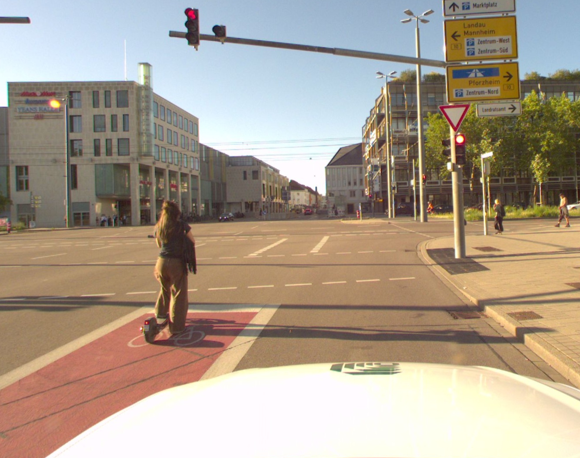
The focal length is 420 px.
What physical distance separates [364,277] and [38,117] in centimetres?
7049

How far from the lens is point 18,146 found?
220 feet

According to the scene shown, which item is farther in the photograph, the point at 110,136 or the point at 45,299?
the point at 110,136

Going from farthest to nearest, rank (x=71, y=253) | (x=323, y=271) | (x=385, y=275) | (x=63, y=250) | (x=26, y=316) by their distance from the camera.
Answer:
(x=63, y=250) > (x=71, y=253) > (x=323, y=271) > (x=385, y=275) > (x=26, y=316)

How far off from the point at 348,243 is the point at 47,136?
64.0 meters

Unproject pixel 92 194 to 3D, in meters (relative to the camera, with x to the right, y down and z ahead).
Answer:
(-27.65, -5.21, 66.51)

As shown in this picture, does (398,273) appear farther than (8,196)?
No

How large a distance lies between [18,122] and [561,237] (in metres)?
73.0

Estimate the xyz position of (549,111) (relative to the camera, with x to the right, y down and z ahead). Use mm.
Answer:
(35043, -15603, 51003)

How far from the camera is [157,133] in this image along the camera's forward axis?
72934mm

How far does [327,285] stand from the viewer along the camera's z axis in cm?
815

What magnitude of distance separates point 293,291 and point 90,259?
29.4 feet

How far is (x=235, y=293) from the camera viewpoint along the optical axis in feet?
25.2

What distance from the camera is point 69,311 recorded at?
695 centimetres

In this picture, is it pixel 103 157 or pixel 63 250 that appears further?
pixel 103 157

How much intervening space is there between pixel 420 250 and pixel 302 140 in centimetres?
2258

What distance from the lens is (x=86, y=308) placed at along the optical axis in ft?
23.4

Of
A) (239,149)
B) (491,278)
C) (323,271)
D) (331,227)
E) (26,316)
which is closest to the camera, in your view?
(26,316)

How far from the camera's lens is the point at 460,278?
786 centimetres

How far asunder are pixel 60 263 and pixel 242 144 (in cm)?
2271

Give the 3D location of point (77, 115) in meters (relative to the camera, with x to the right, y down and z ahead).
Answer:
(-29.94, -16.42, 66.30)

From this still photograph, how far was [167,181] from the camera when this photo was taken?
3008 inches

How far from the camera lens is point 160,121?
243 ft
